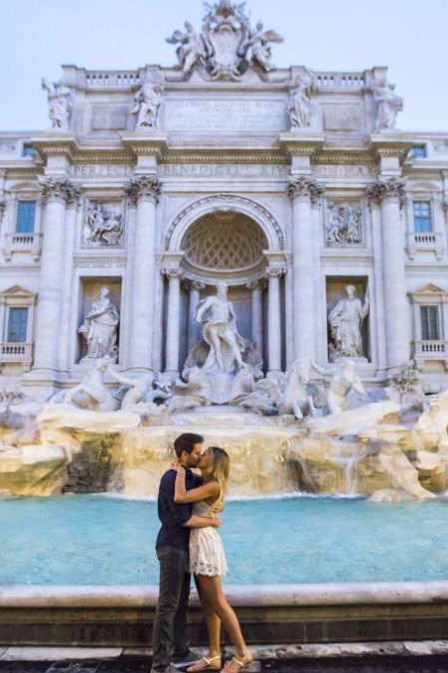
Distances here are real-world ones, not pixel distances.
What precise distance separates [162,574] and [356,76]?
25286mm

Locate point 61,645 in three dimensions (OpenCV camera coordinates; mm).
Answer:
(-1160, 2195, 4237)

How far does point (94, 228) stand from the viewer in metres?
23.6

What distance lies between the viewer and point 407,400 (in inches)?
749

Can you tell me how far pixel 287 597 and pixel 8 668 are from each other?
191 cm

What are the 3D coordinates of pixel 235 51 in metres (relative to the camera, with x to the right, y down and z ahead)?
(0.52, -12.44, 24.84)

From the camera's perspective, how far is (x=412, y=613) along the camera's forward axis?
428 cm

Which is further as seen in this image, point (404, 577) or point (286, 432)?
point (286, 432)

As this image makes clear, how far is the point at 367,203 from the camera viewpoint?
23.7 m

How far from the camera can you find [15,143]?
25.4 metres

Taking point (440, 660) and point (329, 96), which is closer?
point (440, 660)

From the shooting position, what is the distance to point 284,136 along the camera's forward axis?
2265 centimetres

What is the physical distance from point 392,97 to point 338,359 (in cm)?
1122

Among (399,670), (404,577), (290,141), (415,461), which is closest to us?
(399,670)

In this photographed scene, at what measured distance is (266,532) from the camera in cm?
879

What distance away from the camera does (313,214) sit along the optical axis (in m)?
23.4

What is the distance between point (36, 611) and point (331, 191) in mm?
21815

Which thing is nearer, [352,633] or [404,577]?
[352,633]

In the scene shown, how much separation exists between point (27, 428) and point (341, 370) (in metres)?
8.85

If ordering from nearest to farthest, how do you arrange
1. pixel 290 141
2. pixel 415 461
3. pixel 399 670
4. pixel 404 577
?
pixel 399 670
pixel 404 577
pixel 415 461
pixel 290 141

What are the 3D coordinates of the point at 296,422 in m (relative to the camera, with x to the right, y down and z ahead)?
(1.95, 2.31, 15.72)

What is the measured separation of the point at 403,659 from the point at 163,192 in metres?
21.3

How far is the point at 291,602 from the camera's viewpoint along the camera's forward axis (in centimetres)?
422
